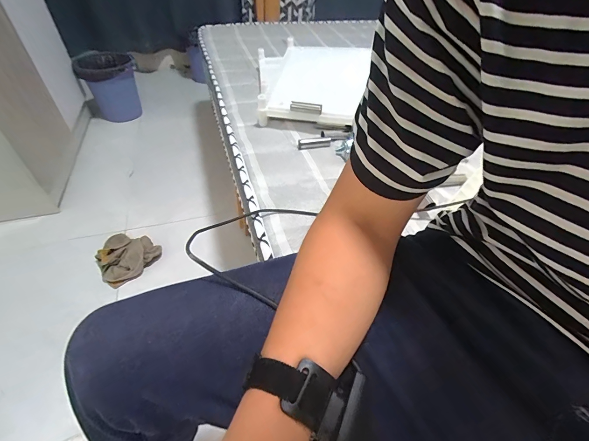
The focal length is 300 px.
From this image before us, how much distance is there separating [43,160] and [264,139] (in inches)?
49.40

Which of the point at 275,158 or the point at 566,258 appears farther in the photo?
the point at 275,158

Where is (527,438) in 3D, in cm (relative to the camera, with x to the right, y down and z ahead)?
(18.2, 17.1, 23.7)

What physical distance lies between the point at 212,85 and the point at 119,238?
0.550 meters

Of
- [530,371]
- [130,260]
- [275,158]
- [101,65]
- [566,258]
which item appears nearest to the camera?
[566,258]

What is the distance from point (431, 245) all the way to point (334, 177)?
282 mm

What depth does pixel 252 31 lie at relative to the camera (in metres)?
1.238

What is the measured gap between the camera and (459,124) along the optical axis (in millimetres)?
208

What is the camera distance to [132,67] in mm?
1505

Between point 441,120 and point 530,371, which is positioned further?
point 530,371

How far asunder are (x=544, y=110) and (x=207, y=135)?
3.765 feet

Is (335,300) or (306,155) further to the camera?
(306,155)

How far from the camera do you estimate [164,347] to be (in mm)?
264

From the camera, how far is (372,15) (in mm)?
2278

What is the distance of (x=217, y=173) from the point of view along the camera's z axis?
1.124m

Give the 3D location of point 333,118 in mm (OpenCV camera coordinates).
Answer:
(88, -232, 679)

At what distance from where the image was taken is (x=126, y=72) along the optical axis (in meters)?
1.448

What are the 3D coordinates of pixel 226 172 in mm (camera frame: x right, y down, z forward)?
(-258, -181, 1135)

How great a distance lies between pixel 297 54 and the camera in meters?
0.904

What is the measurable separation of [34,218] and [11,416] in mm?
688

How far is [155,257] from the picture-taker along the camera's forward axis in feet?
3.021

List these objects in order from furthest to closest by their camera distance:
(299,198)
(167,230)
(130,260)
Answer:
(167,230) → (130,260) → (299,198)

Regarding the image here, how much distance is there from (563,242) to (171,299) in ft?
1.049
